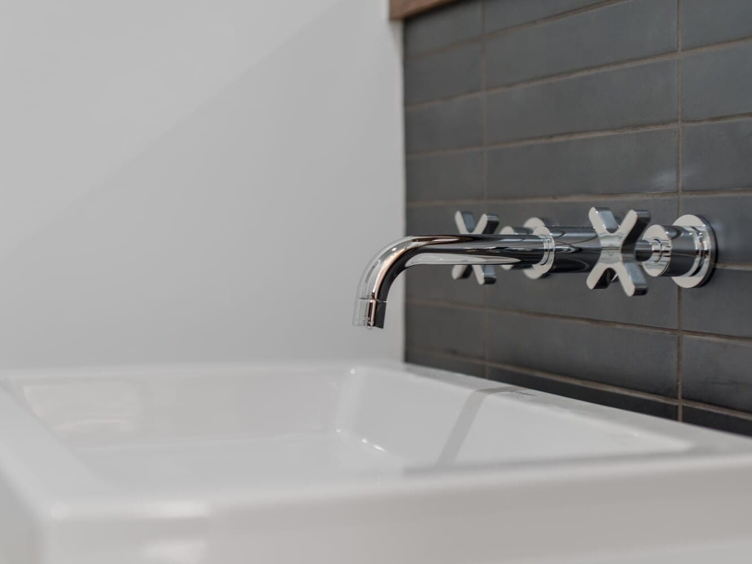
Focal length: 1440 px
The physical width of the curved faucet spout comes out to 0.03 m.
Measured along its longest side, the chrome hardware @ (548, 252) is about 0.32 m.
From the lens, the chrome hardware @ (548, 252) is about 1.35 m away.
